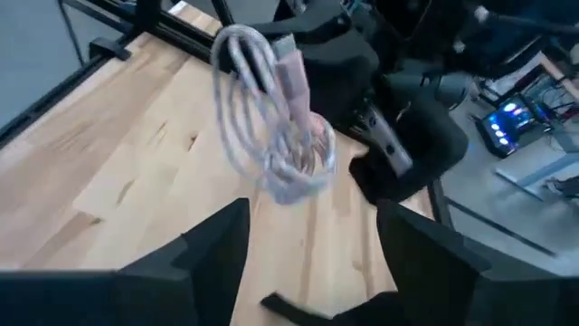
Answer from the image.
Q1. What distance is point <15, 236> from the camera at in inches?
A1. 11.5 inches

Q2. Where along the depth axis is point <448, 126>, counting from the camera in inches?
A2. 6.1 inches

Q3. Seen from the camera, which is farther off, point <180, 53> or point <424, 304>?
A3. Point <180, 53>

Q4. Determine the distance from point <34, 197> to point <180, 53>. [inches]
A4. 14.4 inches

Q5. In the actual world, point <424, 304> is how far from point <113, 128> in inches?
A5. 17.7 inches

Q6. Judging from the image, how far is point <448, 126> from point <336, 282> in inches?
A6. 13.6 inches

